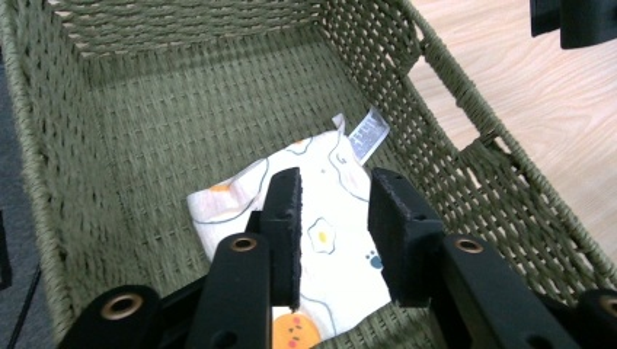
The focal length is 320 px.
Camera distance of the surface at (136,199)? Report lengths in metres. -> About 0.256 metres.
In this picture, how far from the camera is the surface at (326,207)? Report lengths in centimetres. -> About 26.4 centimetres.
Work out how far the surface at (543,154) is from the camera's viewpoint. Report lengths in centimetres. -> About 36.5 centimetres.
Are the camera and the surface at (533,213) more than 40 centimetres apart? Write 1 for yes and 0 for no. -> 0
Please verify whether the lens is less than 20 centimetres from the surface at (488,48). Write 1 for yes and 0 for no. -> 0
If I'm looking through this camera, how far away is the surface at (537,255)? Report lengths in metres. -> About 0.212 metres.
